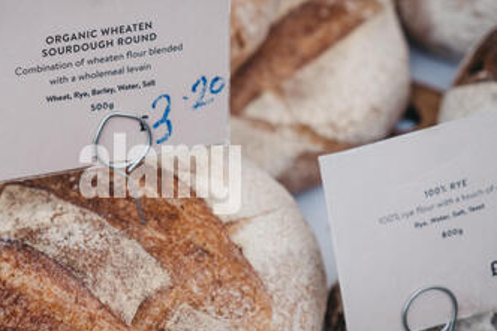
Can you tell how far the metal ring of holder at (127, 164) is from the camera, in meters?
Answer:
0.386 meters.
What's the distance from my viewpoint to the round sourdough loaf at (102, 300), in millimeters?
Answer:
384 millimeters or so.
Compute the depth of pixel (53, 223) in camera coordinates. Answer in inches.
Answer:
I'd say 15.6 inches.
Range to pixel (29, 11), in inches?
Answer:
Around 13.7 inches.
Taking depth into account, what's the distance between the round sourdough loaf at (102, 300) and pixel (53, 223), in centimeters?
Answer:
Somewhere around 3.7 centimeters.
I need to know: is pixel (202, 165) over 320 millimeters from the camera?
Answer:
yes
